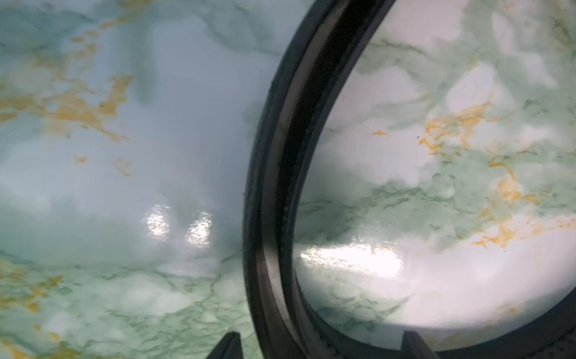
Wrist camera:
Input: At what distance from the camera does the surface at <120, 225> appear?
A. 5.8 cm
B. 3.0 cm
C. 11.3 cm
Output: C. 11.3 cm
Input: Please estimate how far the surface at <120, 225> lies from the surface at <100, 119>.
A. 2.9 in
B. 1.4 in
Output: B. 1.4 in
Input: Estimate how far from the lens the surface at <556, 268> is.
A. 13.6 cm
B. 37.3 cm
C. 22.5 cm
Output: A. 13.6 cm
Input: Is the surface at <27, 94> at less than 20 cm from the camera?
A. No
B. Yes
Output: B. Yes
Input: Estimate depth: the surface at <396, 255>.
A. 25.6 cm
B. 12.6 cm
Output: B. 12.6 cm
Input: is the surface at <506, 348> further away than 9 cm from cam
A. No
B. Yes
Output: B. Yes
